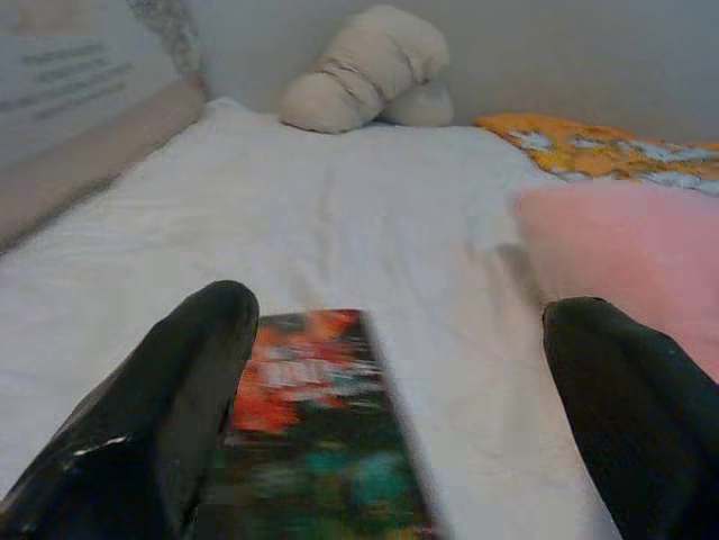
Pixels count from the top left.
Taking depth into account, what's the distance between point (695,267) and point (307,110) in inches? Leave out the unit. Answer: 33.9
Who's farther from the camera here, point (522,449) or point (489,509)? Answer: point (522,449)
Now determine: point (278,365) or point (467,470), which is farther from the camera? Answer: point (278,365)
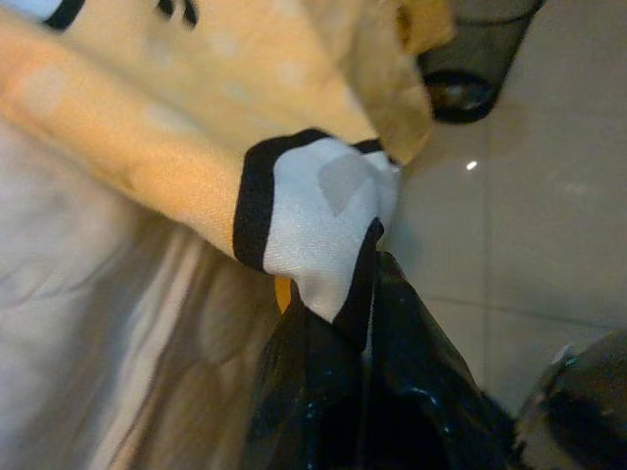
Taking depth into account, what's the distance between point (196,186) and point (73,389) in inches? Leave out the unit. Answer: 4.7
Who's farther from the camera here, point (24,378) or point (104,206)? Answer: point (104,206)
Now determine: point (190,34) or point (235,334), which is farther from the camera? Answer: point (235,334)
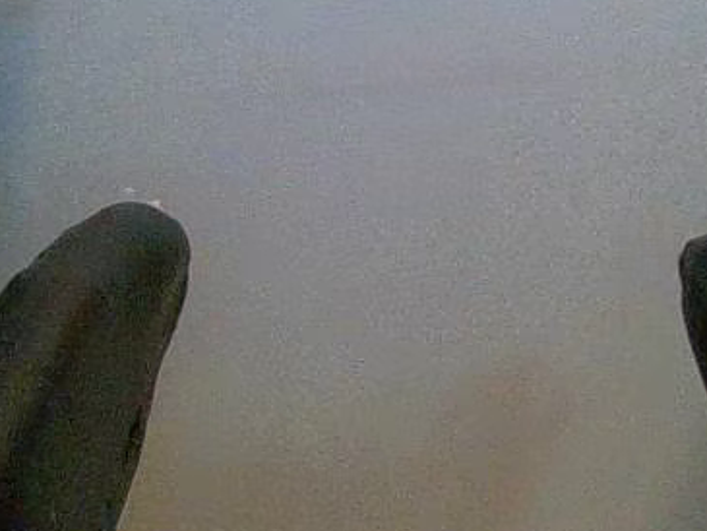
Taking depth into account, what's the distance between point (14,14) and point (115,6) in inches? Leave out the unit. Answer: 2.3
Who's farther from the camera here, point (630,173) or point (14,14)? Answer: point (630,173)
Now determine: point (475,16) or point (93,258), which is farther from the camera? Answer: point (475,16)
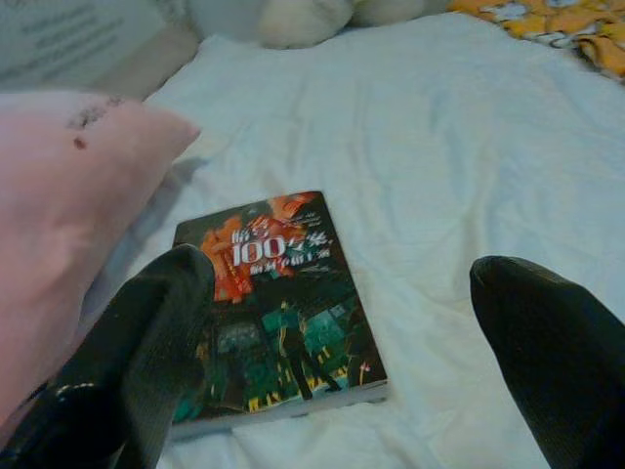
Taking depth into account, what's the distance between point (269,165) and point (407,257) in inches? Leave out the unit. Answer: 9.0
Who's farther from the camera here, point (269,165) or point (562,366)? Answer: point (269,165)
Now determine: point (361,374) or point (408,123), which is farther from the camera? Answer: point (408,123)
